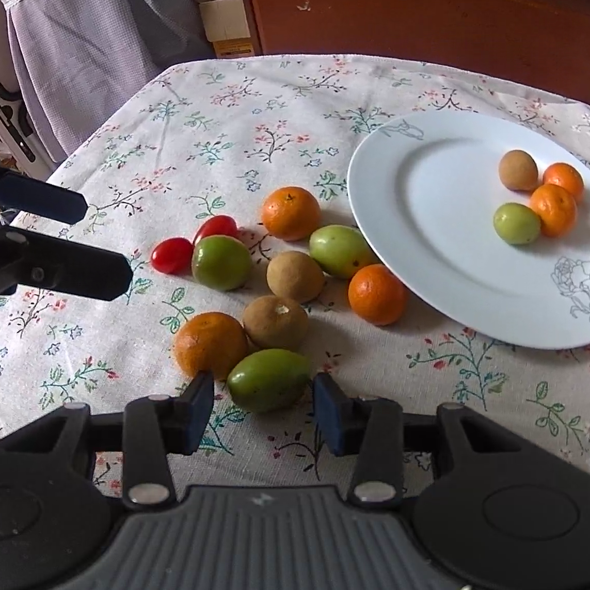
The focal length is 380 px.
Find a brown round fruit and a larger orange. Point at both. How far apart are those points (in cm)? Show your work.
Brown round fruit: pixel (273, 321), depth: about 17.0 cm
Larger orange: pixel (290, 212), depth: about 21.0 cm
Gap across the image: about 5.8 cm
Depth gap = 21.0 - 17.0 = 4.0 cm
Distance = sqrt(gap across the image^2 + depth gap^2) = sqrt(5.8^2 + 4.0^2) = 7.0 cm
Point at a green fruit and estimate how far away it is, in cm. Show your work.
Pixel: (270, 380)
Edge pixels: (228, 389), (310, 370)
Size in the image = sqrt((310 - 228)^2 + (389 - 370)^2) = 84 px
Actual size: about 3.3 cm
Distance from the camera = focal length * actual size / size in the image = 380 * 3.3 / 84 = 14.9 cm
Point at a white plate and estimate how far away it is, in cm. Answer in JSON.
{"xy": [425, 189], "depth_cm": 22.1}
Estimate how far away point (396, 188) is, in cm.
22.0
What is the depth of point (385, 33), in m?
0.304
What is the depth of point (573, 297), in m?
0.156
